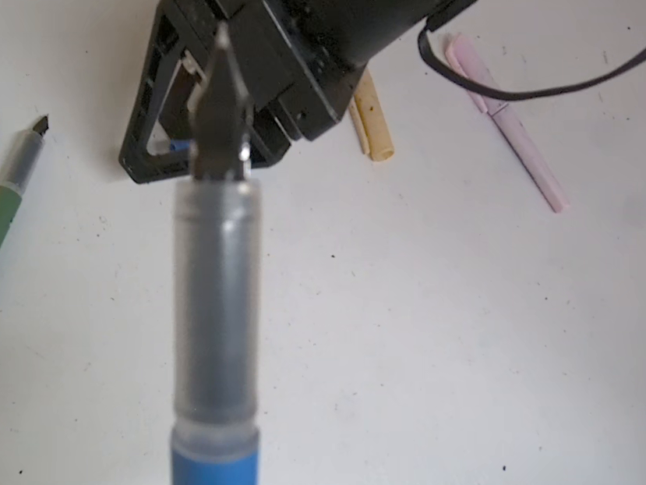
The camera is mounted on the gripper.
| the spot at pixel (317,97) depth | 18 centimetres |
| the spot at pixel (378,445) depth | 28 centimetres |
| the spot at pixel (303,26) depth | 19 centimetres |
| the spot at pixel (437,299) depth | 33 centimetres |
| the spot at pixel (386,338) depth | 30 centimetres |
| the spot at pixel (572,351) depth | 38 centimetres |
